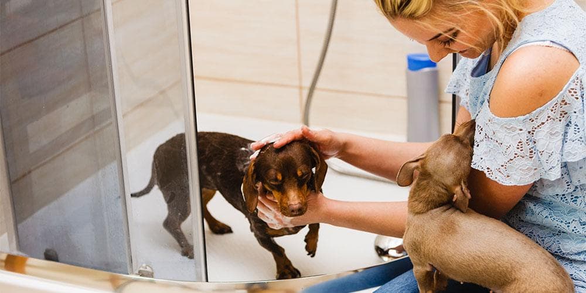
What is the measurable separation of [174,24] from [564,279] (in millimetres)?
847

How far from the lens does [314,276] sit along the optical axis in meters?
1.64

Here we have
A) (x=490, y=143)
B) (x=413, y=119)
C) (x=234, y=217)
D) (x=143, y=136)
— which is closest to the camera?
(x=490, y=143)

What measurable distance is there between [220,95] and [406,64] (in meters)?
0.69

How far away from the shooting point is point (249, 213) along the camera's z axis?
5.88 ft

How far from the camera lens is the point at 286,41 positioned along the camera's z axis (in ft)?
8.14

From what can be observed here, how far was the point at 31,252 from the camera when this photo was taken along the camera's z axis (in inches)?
67.5

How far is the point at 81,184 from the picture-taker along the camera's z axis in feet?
5.25

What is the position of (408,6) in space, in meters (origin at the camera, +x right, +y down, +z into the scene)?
(0.19, -0.24, 1.22)

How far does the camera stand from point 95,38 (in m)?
1.46

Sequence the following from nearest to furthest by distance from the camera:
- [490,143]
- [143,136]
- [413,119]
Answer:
[490,143] → [143,136] → [413,119]

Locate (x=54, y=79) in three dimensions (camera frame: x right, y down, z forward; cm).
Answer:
(-50, -14, 152)

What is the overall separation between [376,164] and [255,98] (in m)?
0.96

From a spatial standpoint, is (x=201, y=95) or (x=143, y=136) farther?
(x=201, y=95)

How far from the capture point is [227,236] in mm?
1926

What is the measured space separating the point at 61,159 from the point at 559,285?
3.45 ft

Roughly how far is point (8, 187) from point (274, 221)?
0.61 m

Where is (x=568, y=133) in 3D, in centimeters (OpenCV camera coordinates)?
(45, -2, 118)

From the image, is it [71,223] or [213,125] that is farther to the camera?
[213,125]

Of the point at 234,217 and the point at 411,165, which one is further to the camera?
the point at 234,217

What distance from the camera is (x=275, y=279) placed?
178 cm

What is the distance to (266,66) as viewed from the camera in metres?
2.54

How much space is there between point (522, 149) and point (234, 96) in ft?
5.04
